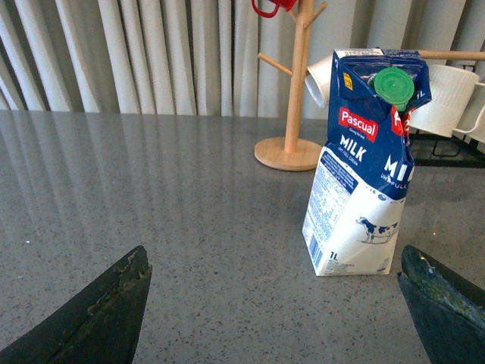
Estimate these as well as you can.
Along whichever side is longest, how long is the milk?
=> 0.200 m
Estimate how far from the lens the milk is.
=> 0.241 m
